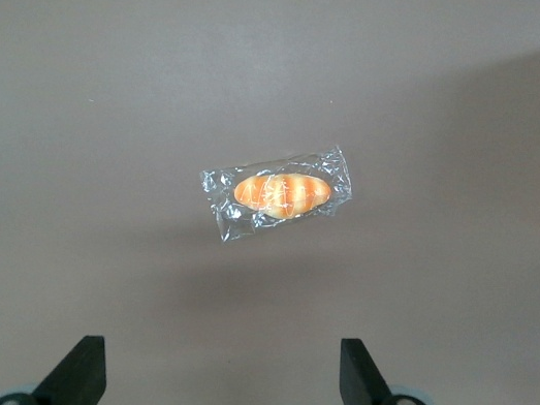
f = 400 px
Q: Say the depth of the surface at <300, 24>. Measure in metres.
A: 0.527m.
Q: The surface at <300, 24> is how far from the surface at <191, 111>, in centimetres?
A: 18.5cm.
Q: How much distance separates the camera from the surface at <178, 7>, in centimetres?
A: 51.1cm.
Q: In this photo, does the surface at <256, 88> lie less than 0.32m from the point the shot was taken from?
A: No.
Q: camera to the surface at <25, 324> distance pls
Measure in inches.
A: 22.3in.
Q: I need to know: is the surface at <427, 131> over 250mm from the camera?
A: Yes.
